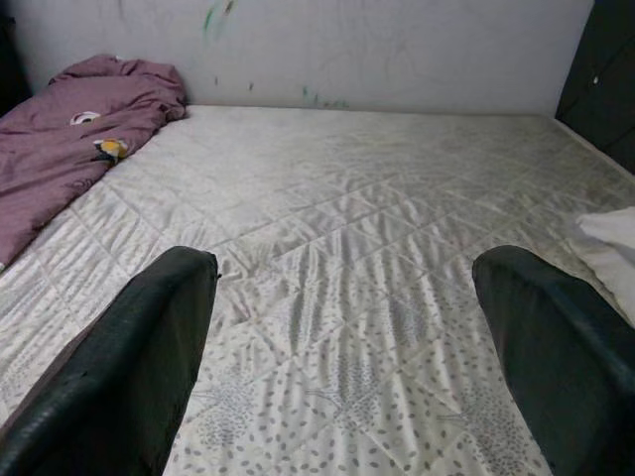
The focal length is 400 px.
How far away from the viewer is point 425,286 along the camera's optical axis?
2.055 ft

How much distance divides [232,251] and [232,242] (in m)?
0.025

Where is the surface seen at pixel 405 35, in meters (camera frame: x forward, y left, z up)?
(1.217, -0.267, 0.605)

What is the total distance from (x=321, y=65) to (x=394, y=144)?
40.0 cm

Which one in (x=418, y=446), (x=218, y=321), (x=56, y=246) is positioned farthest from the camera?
(x=56, y=246)

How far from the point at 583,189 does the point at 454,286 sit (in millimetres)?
499

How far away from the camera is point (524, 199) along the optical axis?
856mm

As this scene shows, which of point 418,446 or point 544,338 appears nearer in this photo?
point 544,338

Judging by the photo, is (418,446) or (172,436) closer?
(172,436)

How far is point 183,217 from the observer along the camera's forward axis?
78.6 cm

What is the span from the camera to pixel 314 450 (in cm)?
41.9

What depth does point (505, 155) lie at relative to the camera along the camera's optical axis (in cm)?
104.4

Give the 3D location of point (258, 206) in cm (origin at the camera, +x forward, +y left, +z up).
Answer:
(82.0, 11.8, 5.8)

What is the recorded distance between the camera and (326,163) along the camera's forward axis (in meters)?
0.991

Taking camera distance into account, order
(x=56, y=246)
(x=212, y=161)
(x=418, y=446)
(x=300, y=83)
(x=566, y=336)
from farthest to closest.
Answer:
(x=300, y=83)
(x=212, y=161)
(x=56, y=246)
(x=418, y=446)
(x=566, y=336)

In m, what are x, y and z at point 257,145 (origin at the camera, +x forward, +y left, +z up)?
(1.075, 0.158, 0.240)

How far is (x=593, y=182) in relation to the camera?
924mm

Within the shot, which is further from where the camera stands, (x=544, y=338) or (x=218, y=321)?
(x=218, y=321)

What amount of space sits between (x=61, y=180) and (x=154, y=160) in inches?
8.37

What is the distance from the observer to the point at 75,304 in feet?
1.951

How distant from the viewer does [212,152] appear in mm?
1037

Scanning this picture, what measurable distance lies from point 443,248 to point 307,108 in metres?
0.826

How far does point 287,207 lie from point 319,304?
0.282 meters
